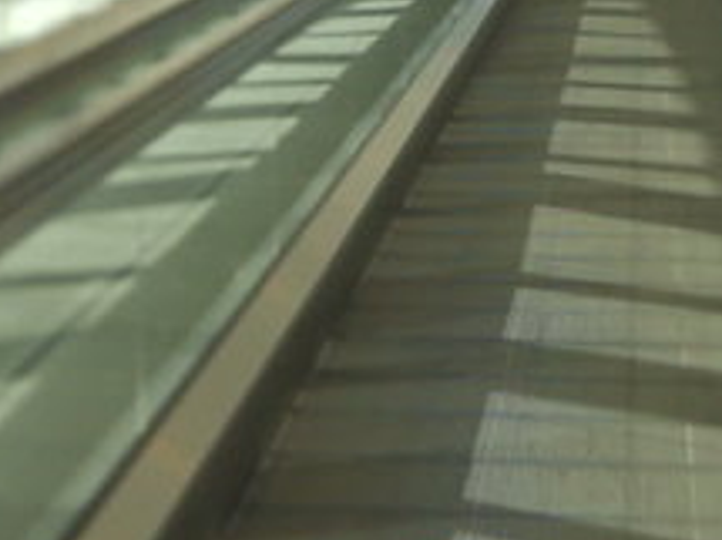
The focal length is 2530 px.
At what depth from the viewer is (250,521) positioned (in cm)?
610

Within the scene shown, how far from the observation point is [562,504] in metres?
6.25

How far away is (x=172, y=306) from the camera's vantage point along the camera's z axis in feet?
21.0

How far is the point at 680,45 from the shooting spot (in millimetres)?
16187

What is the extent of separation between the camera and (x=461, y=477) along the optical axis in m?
6.47

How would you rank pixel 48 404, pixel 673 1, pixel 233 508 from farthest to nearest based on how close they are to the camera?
1. pixel 673 1
2. pixel 233 508
3. pixel 48 404

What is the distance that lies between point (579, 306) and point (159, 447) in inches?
125

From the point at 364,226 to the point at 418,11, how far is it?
14.6ft

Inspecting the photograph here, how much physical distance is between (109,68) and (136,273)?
651 millimetres

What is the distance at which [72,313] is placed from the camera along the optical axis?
5272 millimetres

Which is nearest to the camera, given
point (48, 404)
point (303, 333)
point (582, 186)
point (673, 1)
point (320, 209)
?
point (48, 404)

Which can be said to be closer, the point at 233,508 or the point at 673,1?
the point at 233,508

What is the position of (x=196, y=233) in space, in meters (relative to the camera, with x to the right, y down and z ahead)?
(-0.44, -0.10, 6.80)

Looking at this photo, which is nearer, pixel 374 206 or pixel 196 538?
pixel 196 538

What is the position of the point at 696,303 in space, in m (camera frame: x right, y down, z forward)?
(1.16, 0.12, 8.70)

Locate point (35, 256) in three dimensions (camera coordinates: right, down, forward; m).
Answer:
(-0.63, -0.03, 4.93)

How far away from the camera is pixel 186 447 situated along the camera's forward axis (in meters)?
5.79

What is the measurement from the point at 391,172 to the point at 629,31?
23.2 feet

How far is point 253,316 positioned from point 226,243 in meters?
0.24

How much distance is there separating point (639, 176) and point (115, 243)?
5.93m

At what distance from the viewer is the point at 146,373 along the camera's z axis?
235 inches

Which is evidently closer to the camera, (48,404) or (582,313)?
(48,404)

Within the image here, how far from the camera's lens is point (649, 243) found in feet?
32.0
